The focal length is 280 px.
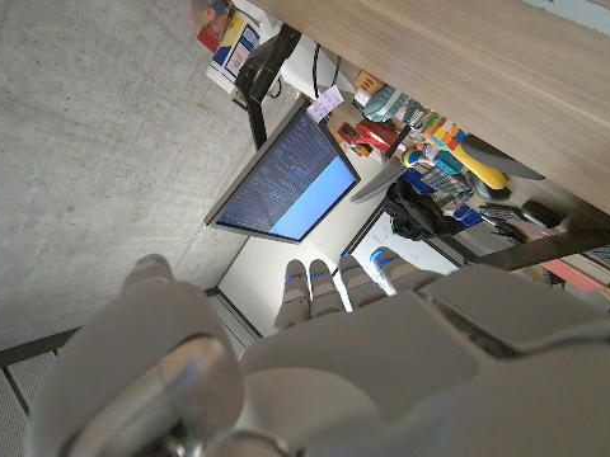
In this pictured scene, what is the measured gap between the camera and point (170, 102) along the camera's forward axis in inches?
44.08

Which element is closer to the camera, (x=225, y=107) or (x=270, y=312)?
(x=225, y=107)

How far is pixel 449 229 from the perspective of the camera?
147.5 centimetres

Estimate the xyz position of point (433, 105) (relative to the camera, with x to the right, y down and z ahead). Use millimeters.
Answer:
(200, -177, 486)

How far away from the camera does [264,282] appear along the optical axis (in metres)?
2.495

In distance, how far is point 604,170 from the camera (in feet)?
1.191

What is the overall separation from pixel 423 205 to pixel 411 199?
6.6 centimetres

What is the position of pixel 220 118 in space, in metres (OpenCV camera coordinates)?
(-0.436, -0.512, 1.414)

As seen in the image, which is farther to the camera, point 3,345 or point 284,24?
point 3,345

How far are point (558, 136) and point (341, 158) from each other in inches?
24.32

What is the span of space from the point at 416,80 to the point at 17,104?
39.58 inches

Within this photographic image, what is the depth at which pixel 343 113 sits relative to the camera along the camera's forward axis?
4.059ft

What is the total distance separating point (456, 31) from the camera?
1.040 feet

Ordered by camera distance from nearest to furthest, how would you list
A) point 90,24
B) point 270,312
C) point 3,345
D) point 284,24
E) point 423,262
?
1. point 284,24
2. point 90,24
3. point 3,345
4. point 423,262
5. point 270,312

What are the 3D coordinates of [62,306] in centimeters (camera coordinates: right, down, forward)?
(-119.2, 35.3, 122.9)

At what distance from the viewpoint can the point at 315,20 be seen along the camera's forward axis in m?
0.491

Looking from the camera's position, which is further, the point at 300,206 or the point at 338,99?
the point at 300,206

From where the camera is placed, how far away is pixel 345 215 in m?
2.284

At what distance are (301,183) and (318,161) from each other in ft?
0.252

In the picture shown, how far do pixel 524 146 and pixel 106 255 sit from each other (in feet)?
5.122

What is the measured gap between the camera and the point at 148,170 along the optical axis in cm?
121.1

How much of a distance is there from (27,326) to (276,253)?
170.7cm

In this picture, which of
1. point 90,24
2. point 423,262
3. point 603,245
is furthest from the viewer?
point 423,262
